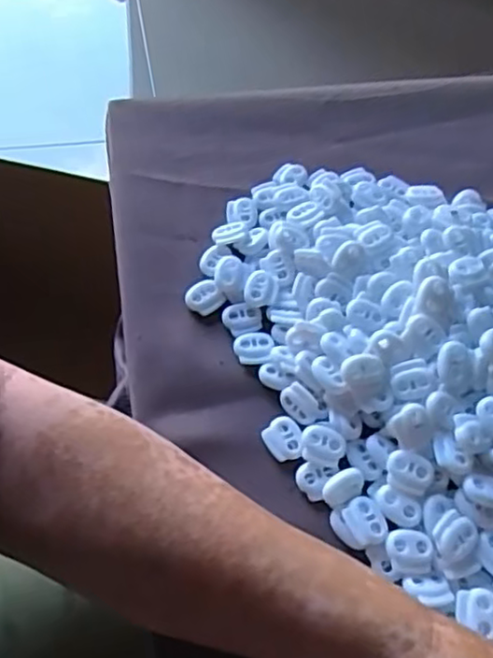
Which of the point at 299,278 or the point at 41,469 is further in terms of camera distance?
the point at 299,278

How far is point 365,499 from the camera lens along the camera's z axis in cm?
32.5

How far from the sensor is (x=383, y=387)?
1.118 ft

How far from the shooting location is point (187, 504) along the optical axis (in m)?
0.27

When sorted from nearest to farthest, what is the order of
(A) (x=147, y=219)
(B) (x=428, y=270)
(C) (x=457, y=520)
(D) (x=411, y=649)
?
(D) (x=411, y=649)
(C) (x=457, y=520)
(B) (x=428, y=270)
(A) (x=147, y=219)

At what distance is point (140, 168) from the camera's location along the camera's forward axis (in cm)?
42.4

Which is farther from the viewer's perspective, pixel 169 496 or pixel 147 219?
pixel 147 219

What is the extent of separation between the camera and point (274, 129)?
44.7 centimetres

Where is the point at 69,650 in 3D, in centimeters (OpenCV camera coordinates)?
(-10.5, 18.9, 39.3)

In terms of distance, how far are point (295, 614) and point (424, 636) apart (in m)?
0.05

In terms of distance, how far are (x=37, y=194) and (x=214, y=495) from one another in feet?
1.88

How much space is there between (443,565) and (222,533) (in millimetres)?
114

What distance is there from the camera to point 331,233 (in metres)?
0.38

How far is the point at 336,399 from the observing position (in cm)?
34.5

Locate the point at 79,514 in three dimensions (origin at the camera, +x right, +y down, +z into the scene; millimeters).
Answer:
(-68, 75, 269)

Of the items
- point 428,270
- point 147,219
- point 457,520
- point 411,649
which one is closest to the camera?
point 411,649

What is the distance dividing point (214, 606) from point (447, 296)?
0.624 feet

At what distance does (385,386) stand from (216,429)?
8.9 cm

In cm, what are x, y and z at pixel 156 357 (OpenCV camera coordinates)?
(-4.9, 1.5, 35.7)

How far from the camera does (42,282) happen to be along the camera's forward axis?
0.87 metres

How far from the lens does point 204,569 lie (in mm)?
263

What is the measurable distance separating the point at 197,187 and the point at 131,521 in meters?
0.23

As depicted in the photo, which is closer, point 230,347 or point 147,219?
point 230,347
